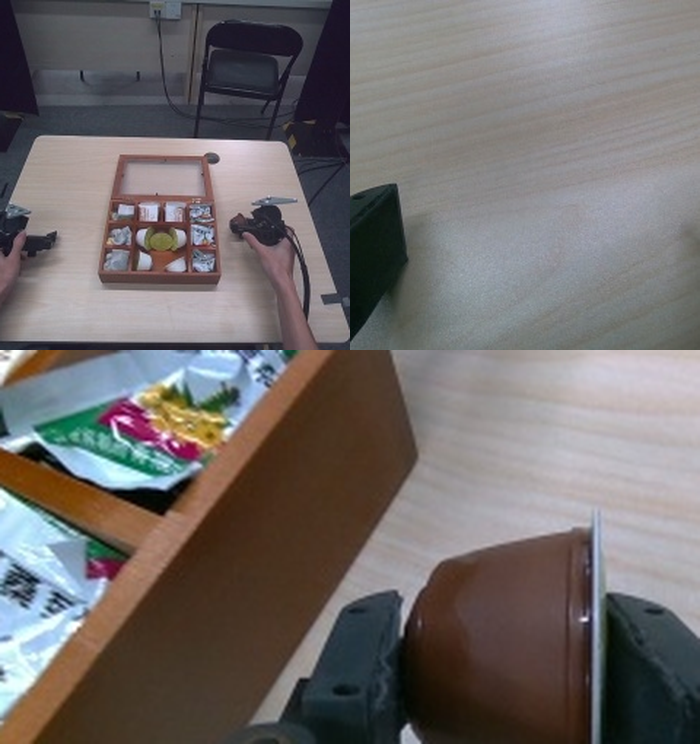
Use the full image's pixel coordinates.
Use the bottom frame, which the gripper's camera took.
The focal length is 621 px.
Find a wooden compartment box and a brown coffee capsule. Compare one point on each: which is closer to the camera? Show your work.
Wooden compartment box: pixel (229, 591), depth ≈ 12.2 cm
Brown coffee capsule: pixel (505, 680), depth ≈ 8.5 cm
Depths: 8.5 < 12.2
Answer: brown coffee capsule
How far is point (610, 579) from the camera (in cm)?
14.9
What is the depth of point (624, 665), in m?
0.087
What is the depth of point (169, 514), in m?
0.110
